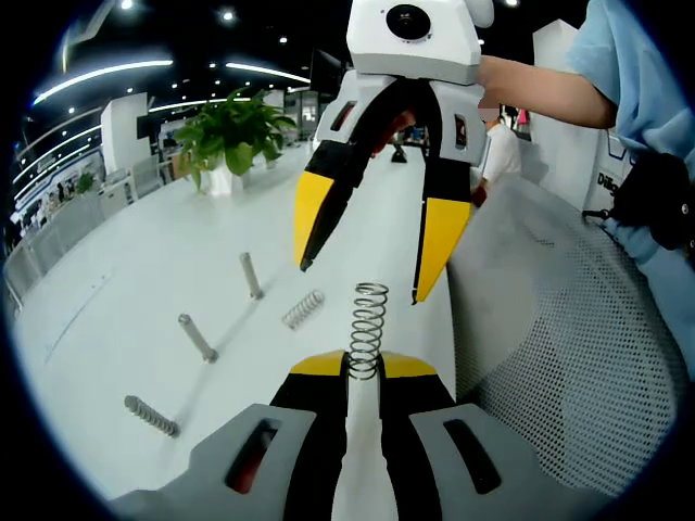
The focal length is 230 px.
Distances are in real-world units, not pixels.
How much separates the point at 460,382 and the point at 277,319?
0.20 meters

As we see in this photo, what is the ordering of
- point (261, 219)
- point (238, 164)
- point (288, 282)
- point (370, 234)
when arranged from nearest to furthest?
point (288, 282) → point (370, 234) → point (261, 219) → point (238, 164)

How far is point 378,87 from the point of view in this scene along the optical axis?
0.361 feet

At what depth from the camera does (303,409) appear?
0.06 meters

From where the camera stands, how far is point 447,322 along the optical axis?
223mm

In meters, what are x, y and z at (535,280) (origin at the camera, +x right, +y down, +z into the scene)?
(0.175, 0.026, 0.173)

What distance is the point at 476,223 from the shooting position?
291mm

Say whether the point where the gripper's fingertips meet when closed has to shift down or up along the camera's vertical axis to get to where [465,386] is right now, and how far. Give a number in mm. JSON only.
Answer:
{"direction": "down", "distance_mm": 70}

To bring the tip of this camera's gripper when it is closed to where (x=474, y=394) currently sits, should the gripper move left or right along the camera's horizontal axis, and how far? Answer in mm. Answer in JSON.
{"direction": "right", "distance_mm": 107}

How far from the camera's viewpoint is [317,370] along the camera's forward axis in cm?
8.7

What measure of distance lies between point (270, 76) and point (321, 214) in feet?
21.23

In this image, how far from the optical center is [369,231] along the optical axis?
390 millimetres

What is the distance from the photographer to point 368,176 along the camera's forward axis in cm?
70.8

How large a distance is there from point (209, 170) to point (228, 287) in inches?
17.88

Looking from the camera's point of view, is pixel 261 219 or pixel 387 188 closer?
pixel 261 219

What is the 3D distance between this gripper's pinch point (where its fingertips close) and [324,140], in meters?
0.12

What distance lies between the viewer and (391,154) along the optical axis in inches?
43.90

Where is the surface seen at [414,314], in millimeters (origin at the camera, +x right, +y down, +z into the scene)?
(62, 65, 237)

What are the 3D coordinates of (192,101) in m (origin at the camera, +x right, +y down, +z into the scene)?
(-4.046, -3.776, 3.643)

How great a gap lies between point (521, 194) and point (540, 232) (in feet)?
0.19

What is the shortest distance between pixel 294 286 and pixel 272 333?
0.07m

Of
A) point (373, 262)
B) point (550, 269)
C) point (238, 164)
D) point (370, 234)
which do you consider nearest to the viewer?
point (550, 269)

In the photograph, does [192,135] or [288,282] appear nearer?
[288,282]

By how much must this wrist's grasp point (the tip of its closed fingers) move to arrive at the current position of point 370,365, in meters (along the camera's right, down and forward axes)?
(0.004, 0.002, -0.002)

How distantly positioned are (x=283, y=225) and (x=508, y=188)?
14.60 inches

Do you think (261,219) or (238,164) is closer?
(261,219)

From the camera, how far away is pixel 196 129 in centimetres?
45.0
